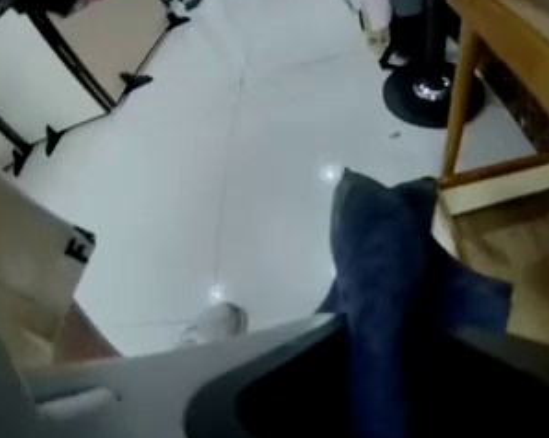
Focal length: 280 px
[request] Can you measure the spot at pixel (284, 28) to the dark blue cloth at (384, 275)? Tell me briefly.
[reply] 135.4 cm or so.
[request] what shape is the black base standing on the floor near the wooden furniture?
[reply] round, like a disc
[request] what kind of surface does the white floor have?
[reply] smooth and shiny, with thin tile lines
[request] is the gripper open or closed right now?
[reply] it looks closed on the dark blue cloth.
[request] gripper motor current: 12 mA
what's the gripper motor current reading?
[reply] the gripper motor current is 12 mA.
